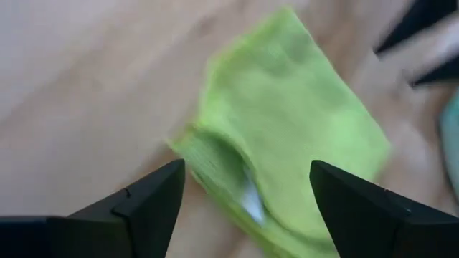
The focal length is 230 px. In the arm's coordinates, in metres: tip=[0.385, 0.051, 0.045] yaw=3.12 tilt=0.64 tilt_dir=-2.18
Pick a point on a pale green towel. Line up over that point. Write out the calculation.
Pale green towel: at (282, 117)
Going straight down, the gripper lands at: (226, 171)
Error right in the image: about 0.051 m
Error up in the image: about 0.040 m
Image right, in the arm's axes = (cos(yaw), sin(yaw)) = (cos(3.12), sin(3.12)) = (-1.000, 0.022)
Image up, in the arm's axes = (-sin(yaw), cos(yaw)) = (-0.022, -1.000)
Move = error right * image right + error up * image up = 0.051 * (-1.000, 0.022) + 0.040 * (-0.022, -1.000) = (-0.052, -0.039) m
New position = tip + move = (0.385, 0.051) + (-0.052, -0.039) = (0.333, 0.012) m
Distance to move = sqrt((-0.052)^2 + (-0.039)^2) = 0.065 m
Lined up before moving (within 0.02 m)? 0.065 >= 0.02, so no
